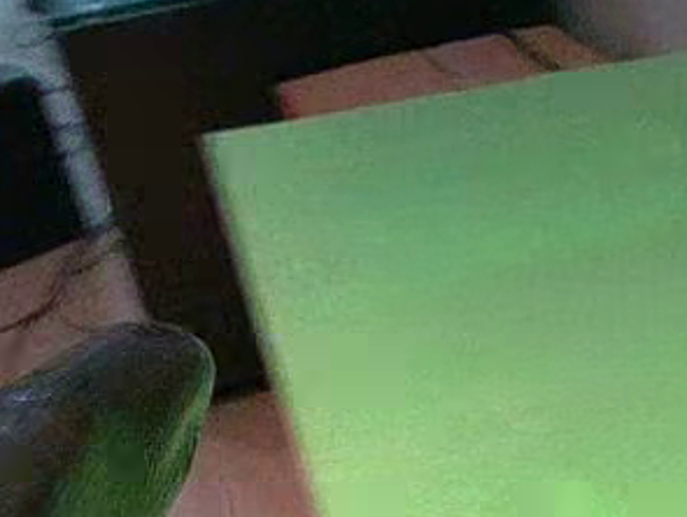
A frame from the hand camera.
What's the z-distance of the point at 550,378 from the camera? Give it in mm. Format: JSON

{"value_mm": 397}

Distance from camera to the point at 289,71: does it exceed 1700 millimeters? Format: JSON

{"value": false}

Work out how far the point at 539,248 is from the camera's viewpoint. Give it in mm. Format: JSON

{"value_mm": 482}

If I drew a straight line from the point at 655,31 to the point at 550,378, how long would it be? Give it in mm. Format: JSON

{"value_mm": 555}

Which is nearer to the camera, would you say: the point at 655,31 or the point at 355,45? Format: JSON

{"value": "point at 655,31"}

